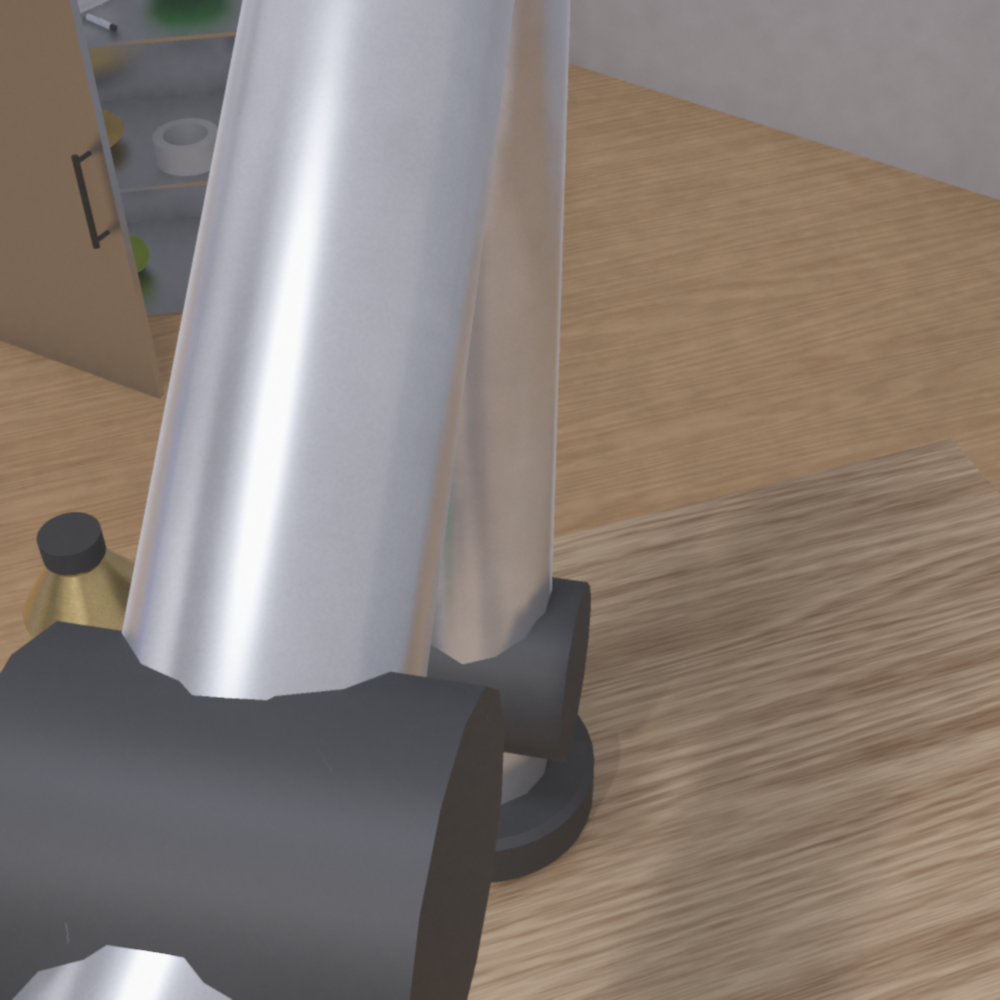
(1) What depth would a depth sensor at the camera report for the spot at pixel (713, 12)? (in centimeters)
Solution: 305.0
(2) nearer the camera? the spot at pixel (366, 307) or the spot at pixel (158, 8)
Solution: spot at pixel (366, 307)
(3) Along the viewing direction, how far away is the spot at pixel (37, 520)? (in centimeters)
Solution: 227.9
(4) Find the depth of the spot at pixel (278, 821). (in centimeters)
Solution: 26.6
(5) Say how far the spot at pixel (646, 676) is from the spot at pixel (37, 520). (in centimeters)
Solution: 165.3
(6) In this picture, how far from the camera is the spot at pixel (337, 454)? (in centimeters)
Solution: 30.0
